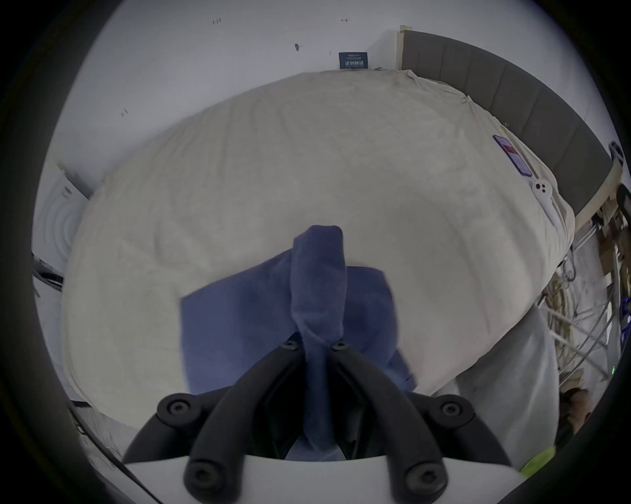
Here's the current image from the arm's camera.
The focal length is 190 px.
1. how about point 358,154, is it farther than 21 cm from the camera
Yes.
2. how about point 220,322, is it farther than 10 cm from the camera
Yes.
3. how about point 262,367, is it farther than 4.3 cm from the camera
Yes.
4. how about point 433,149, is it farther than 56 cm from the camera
No.
